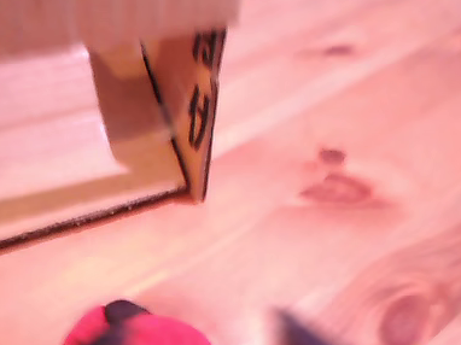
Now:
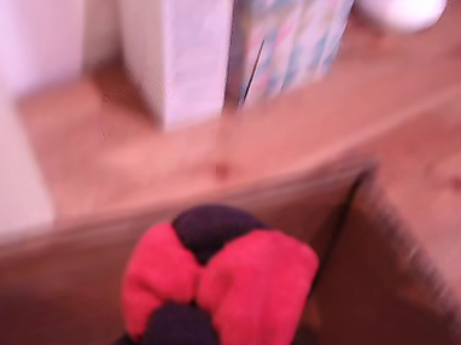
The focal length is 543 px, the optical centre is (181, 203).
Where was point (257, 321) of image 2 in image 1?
moved
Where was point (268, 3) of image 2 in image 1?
out of view
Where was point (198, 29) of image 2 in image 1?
out of view
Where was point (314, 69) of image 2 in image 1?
out of view
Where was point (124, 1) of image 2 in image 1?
out of view
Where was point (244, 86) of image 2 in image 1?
out of view
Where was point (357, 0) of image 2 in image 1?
out of view
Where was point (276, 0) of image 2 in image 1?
out of view
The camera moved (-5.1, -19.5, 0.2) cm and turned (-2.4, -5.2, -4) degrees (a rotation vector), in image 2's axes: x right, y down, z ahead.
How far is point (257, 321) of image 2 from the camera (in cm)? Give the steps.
In image 1: it moved, so can't triangulate
Depth ≈ 8.8 cm
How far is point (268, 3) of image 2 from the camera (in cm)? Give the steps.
In image 1: out of view, so can't triangulate
Depth ≈ 36.8 cm
